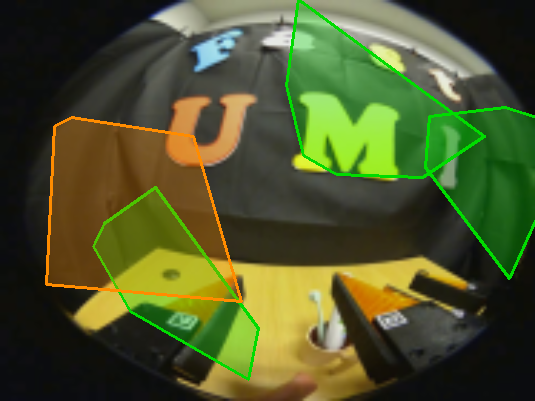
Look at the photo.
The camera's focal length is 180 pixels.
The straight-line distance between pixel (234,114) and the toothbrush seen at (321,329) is 58.8 centimetres.
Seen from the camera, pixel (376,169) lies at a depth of 44.1 centimetres.
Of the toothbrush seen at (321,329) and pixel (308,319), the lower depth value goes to the toothbrush seen at (321,329).
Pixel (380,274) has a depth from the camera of 42.3 centimetres.
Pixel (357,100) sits 42.6 centimetres from the camera.
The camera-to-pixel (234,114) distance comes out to 45.9 centimetres.
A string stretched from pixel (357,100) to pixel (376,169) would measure 26.3 centimetres.
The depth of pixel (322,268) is 49.3 centimetres.
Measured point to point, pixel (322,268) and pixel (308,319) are 23.5 centimetres apart.
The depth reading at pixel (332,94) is 43.3 centimetres.
